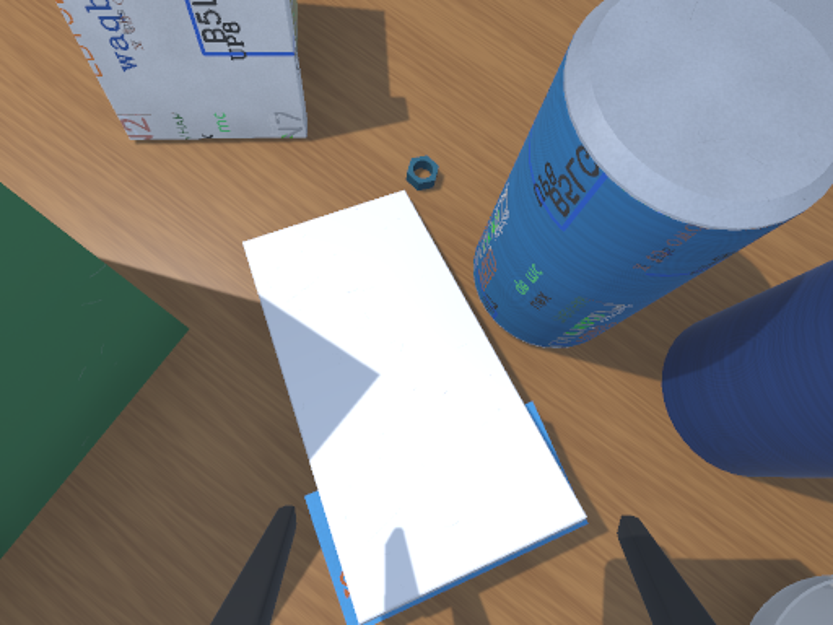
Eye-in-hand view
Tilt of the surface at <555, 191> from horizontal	90°
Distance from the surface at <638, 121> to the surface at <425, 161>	13.6 centimeters
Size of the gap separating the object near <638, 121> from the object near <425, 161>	3.1 centimeters
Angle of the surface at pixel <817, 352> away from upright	0°
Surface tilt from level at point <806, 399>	90°
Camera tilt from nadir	17°
